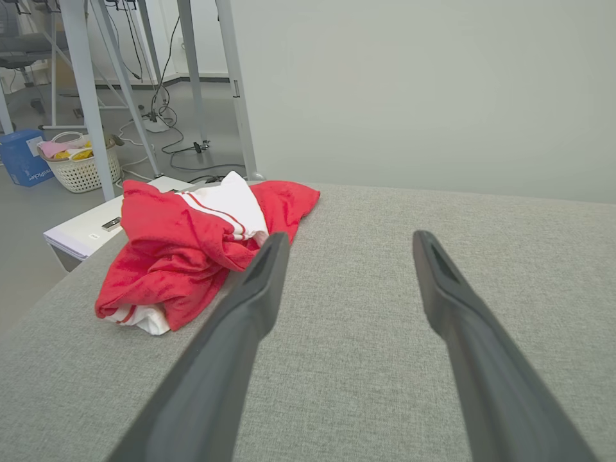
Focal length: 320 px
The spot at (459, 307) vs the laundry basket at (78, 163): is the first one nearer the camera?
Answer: Yep.
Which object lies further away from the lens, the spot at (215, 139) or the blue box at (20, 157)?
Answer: The spot at (215, 139).
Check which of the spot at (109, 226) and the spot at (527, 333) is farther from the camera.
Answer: The spot at (109, 226).
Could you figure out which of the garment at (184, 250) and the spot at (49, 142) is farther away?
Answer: The spot at (49, 142).
